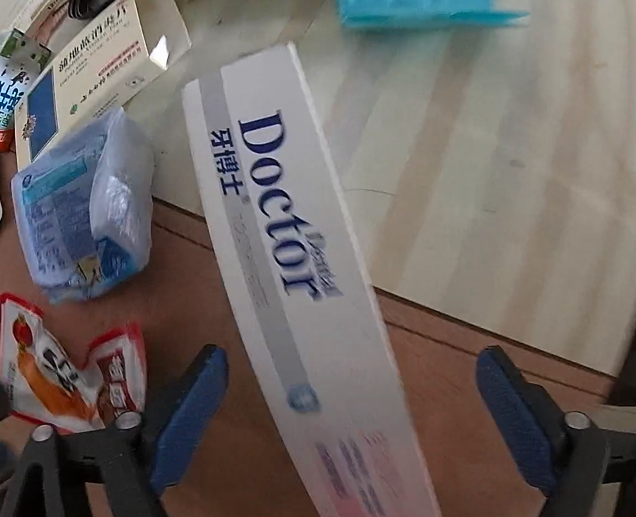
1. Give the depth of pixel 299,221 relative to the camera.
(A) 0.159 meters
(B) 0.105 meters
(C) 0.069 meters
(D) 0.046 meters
(B)
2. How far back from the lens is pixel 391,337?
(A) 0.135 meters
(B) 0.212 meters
(A)
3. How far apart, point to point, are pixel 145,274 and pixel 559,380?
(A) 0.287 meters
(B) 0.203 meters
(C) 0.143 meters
(B)
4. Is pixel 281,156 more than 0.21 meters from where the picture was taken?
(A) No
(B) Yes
(A)
